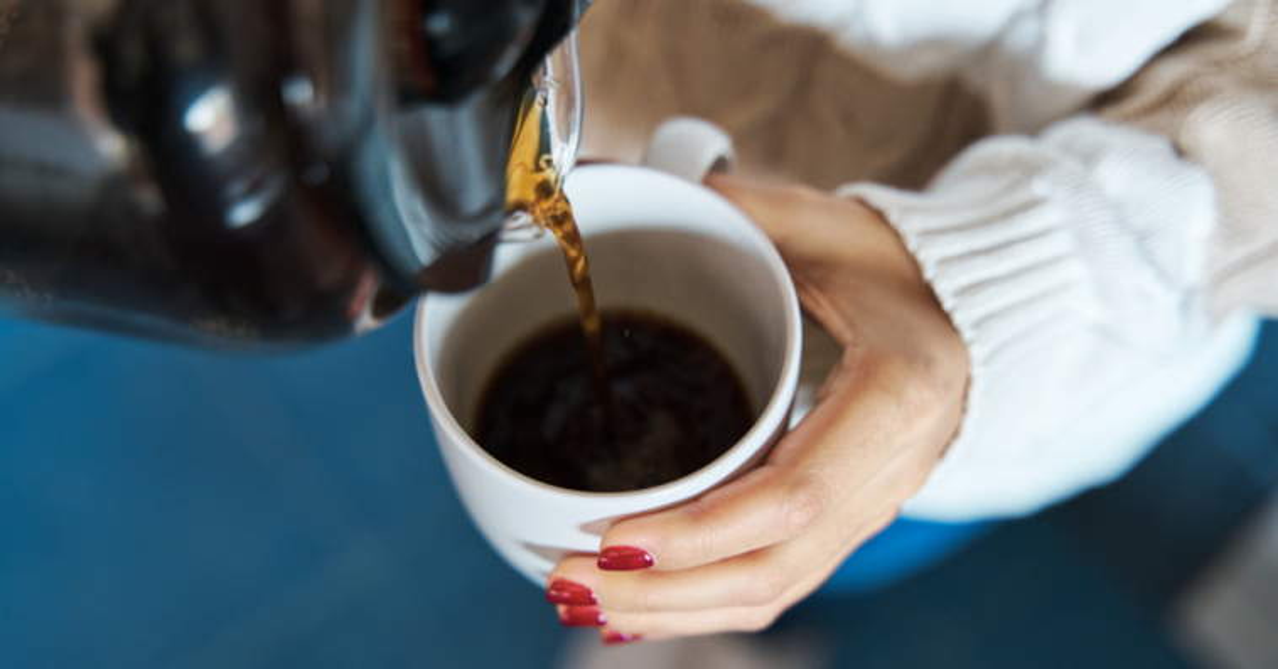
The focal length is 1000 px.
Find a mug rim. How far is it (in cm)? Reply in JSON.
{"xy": [676, 486], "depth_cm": 20.8}
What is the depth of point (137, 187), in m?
0.159
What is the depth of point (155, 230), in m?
0.164
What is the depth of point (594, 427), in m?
0.292
